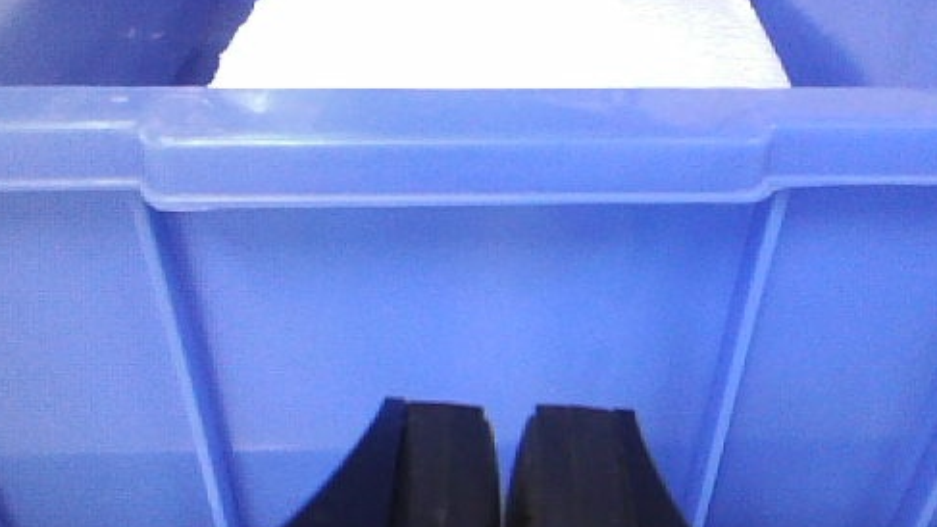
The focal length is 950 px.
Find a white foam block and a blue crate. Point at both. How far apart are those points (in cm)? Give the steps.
White foam block: at (501, 31), depth ~ 44.5 cm
Blue crate: at (460, 266), depth ~ 21.8 cm
Offset across the image ~ 11.0 cm
Depth offset = 44.5 - 21.8 = 22.7 cm
Total distance = sqrt(offset across the image**2 + depth offset**2) = sqrt(11.0**2 + 22.7**2) = 25.2 cm
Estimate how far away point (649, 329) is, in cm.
23.8
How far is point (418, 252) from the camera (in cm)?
21.4
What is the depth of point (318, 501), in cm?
9.2
